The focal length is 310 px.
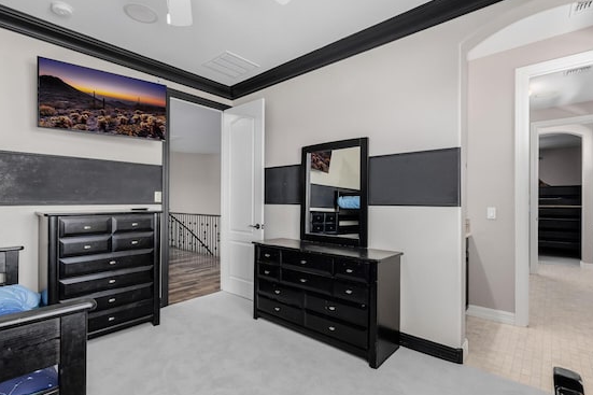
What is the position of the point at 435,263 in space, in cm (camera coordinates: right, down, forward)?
(112, 53, 245)

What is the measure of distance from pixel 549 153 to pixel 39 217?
990 cm

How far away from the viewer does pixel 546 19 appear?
2773mm

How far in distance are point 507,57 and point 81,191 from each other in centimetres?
458

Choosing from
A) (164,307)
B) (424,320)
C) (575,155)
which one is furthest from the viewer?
(575,155)

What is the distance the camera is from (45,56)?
9.55 ft

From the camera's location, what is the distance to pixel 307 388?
203cm

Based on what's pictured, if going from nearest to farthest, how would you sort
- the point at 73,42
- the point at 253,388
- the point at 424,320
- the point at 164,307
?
the point at 253,388 → the point at 424,320 → the point at 73,42 → the point at 164,307

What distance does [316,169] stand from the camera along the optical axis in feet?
10.8

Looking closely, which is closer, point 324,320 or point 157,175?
point 324,320

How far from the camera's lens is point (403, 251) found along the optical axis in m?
2.63

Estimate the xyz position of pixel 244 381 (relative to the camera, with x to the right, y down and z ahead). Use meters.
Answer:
(-0.35, 1.26, 2.11)

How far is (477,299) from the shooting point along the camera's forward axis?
3.34m

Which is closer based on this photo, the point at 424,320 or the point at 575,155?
the point at 424,320

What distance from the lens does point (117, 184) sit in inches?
130

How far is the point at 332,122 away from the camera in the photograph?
10.5ft

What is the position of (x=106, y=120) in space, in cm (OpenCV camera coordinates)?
(-188, -76, 312)

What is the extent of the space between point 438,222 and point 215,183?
24.2 feet

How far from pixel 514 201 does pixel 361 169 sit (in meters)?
1.68

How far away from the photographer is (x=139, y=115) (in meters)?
3.32

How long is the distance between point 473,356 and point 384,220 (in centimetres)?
129

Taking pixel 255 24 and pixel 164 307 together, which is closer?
pixel 255 24

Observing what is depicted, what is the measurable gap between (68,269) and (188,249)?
6.22 meters
